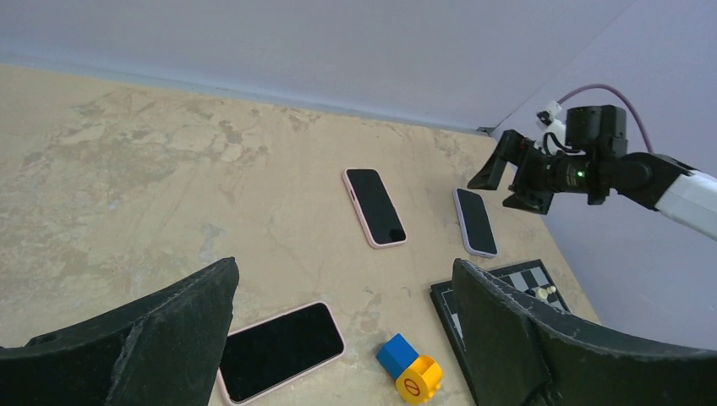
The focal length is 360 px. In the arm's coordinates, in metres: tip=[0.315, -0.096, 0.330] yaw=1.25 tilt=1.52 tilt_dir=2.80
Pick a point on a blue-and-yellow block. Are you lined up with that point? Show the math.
Blue-and-yellow block: pixel (412, 368)
Where the gripper would land if lowered vertically: (214, 401)
Gap right in the picture ~ 0.214 m
Gap up in the picture ~ 0.047 m
Picture right, in the arm's axes = (cos(yaw), sin(yaw)) = (cos(1.25), sin(1.25)) = (0.315, 0.949)
Picture up, in the arm's axes = (-sin(yaw), cos(yaw)) = (-0.949, 0.315)
Move = gap right * picture right + gap up * picture up = 0.214 * (0.315, 0.949) + 0.047 * (-0.949, 0.315) = (0.023, 0.218) m
Target = tip + move = (0.315, -0.096) + (0.023, 0.218) = (0.338, 0.122) m
Length of the move = sqrt(0.023**2 + 0.218**2) = 0.219 m
Lined up (within 0.02 m)? 0.219 >= 0.02, so no
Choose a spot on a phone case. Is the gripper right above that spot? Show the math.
Phone case: pixel (304, 306)
Where the gripper would land if lowered vertically: (214, 401)
Gap right in the picture ~ 0.081 m
Gap up in the picture ~ 0.113 m
Picture right, in the arm's axes = (cos(yaw), sin(yaw)) = (cos(1.25), sin(1.25)) = (0.315, 0.949)
Picture up, in the arm's axes = (-sin(yaw), cos(yaw)) = (-0.949, 0.315)
Move = gap right * picture right + gap up * picture up = 0.081 * (0.315, 0.949) + 0.113 * (-0.949, 0.315) = (-0.082, 0.112) m
Target = tip + move = (0.315, -0.096) + (-0.082, 0.112) = (0.233, 0.016) m
Length of the move = sqrt((-0.082)**2 + 0.112**2) = 0.139 m
Lined up (within 0.02 m)? 0.139 >= 0.02, so no
